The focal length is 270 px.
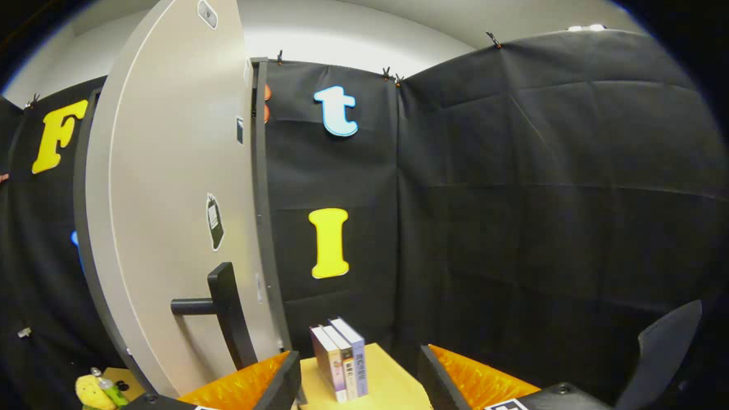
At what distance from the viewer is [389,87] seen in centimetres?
117.7

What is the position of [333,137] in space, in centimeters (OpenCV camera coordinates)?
(-12.0, -31.2, 104.4)

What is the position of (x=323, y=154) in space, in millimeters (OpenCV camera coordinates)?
(-155, -229, 1021)

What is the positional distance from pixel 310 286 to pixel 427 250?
0.51 meters

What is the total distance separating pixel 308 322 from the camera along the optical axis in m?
0.96

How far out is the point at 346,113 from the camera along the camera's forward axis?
107.6 cm

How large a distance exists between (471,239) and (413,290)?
0.38 m

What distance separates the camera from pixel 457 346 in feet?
3.02

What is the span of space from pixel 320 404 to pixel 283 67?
1385 millimetres

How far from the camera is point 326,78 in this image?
1040 millimetres

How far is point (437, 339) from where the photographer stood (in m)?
1.01

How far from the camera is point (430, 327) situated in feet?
3.47

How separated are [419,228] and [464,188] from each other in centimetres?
28.3

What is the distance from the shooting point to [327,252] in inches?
39.79

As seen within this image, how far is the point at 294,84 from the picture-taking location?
3.184 feet

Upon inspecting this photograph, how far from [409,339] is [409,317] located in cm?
13.0

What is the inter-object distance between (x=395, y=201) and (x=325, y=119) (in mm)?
493

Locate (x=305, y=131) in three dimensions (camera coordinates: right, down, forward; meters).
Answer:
(-0.221, -0.332, 0.988)
